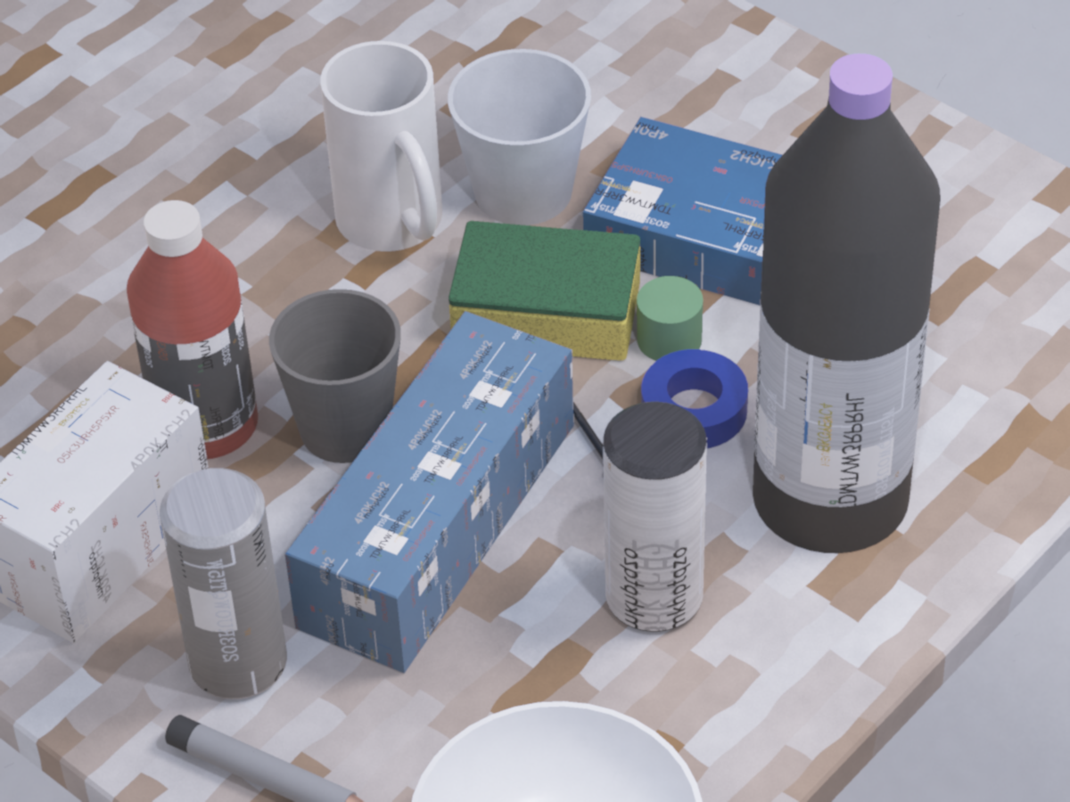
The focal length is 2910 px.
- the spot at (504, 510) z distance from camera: 1.6 m
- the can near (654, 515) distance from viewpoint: 1.5 m
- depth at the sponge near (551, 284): 1.7 m
